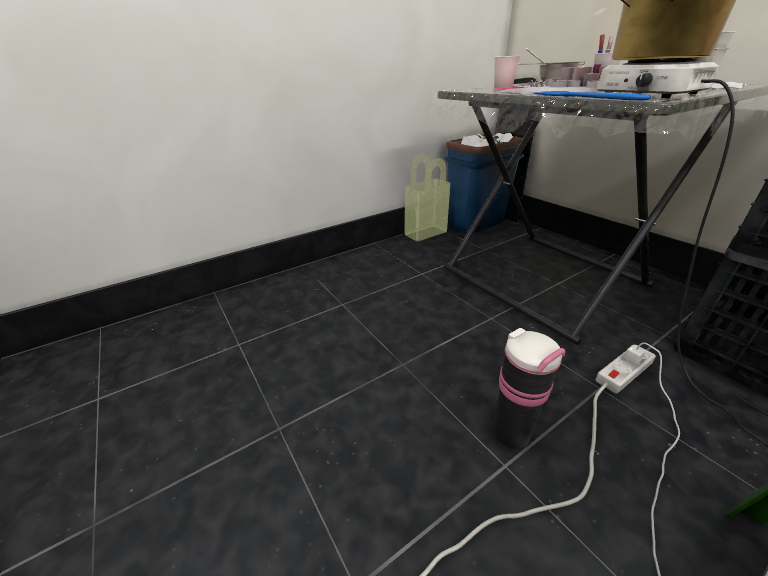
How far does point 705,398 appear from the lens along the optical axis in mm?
779

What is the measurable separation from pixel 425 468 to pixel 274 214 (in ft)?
3.082

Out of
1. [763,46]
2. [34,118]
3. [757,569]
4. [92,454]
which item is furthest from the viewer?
[763,46]

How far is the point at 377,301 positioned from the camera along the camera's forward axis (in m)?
1.134

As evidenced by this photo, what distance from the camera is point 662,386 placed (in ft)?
2.660

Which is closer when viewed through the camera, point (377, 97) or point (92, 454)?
point (92, 454)

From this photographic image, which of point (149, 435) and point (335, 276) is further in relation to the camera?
point (335, 276)

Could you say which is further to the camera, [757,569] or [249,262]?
[249,262]

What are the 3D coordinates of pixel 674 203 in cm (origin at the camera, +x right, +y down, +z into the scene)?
(96.0, -27.9, 115.9)

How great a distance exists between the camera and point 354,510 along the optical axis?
60.5cm

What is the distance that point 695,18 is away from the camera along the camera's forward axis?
0.581 metres

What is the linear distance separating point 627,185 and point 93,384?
1.747 meters

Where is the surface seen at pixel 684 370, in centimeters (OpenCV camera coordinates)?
(69.2, 19.0, 80.7)

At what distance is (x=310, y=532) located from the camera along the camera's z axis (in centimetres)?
57.8

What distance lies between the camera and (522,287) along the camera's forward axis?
117.9cm

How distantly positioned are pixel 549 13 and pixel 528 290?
103.3 cm

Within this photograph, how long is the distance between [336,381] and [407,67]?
3.663 ft

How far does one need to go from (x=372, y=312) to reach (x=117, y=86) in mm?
872

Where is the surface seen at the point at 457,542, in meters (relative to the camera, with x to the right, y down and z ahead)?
(0.117, 0.407, 0.560)

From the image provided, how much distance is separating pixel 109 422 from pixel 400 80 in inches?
52.52

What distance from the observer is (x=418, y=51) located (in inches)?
49.47

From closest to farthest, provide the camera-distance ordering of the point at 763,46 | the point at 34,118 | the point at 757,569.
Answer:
the point at 757,569, the point at 34,118, the point at 763,46

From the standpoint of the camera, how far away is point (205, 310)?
112.0 centimetres
